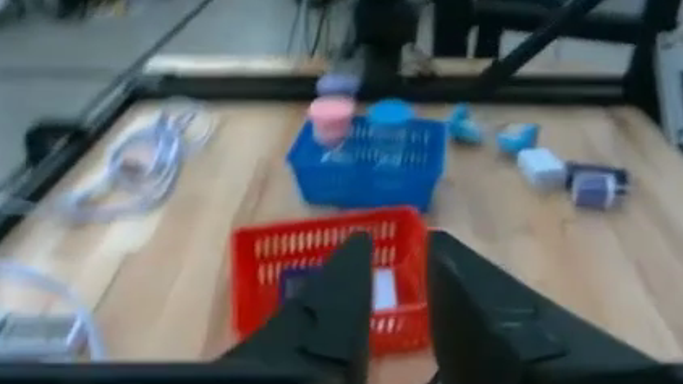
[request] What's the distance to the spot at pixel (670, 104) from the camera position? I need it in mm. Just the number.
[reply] 643
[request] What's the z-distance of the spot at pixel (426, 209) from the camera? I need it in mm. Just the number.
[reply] 523
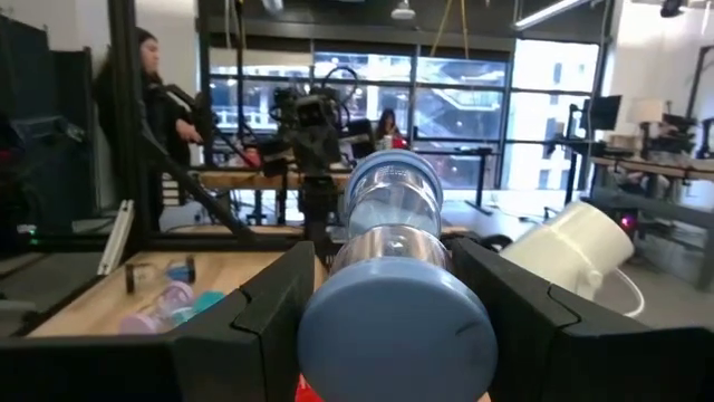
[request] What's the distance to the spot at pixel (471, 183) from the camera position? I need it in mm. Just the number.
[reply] 4626
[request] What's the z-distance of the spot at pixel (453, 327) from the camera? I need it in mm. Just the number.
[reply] 70
